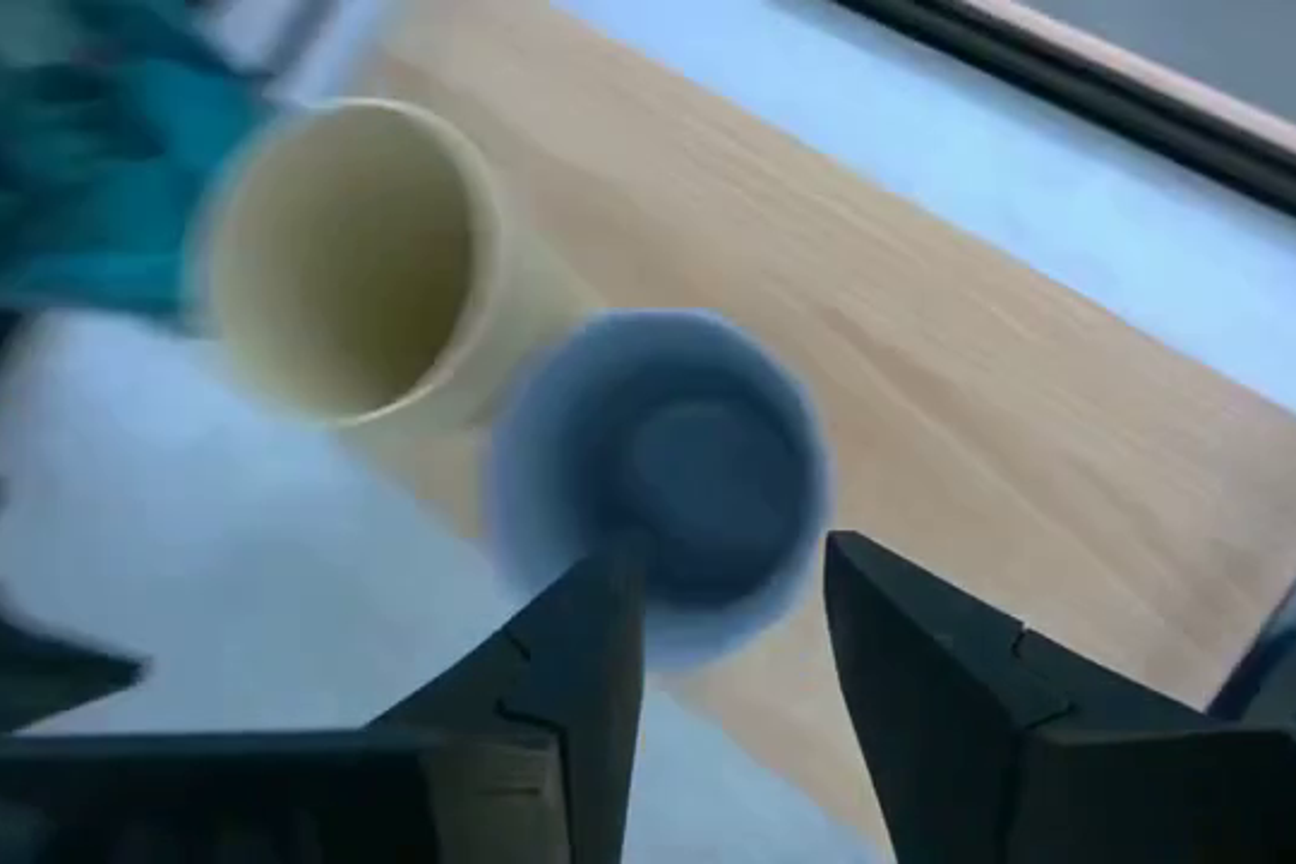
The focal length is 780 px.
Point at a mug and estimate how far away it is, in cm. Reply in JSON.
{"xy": [382, 289], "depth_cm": 21.6}
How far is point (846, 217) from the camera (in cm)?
28.1
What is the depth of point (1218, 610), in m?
0.24
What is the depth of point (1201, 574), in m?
0.25
